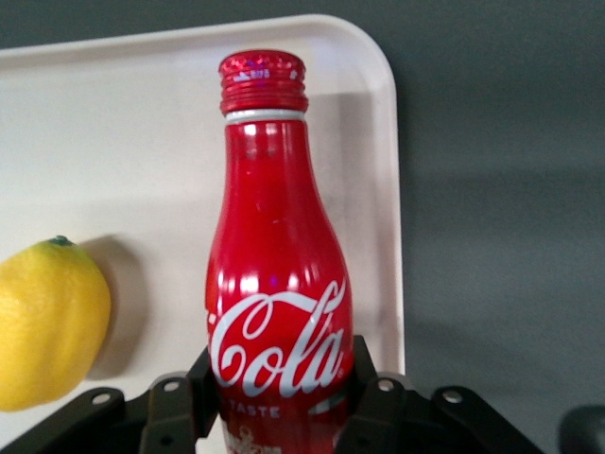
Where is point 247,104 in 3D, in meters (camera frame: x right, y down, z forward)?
(-0.018, -0.036, 0.108)

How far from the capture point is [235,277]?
0.107m

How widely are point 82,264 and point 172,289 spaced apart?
0.042m

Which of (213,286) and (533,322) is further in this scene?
(533,322)

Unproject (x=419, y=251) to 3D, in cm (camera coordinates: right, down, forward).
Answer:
(5.3, 1.1, 17.2)

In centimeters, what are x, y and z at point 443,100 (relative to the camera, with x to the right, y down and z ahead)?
(6.1, -5.7, 16.2)

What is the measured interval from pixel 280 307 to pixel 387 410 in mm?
39

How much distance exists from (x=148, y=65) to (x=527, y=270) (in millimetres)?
202

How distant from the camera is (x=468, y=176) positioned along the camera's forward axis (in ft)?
0.542

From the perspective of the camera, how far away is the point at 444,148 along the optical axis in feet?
0.540

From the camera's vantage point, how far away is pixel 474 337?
0.176m

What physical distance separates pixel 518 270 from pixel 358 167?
0.293ft

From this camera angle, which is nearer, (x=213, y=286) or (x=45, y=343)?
(x=213, y=286)

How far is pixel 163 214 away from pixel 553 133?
18.5cm

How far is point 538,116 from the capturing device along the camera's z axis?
6.26 inches

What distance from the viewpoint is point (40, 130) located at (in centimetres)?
18.1

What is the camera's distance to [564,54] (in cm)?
15.5

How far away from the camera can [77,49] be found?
0.167 meters

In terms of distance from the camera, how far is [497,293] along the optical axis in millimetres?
172

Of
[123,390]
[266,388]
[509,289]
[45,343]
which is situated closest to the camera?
[266,388]

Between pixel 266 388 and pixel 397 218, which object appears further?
pixel 397 218

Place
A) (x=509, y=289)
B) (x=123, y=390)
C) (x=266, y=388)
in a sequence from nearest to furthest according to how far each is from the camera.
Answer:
(x=266, y=388), (x=509, y=289), (x=123, y=390)

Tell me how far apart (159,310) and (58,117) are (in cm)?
10.9
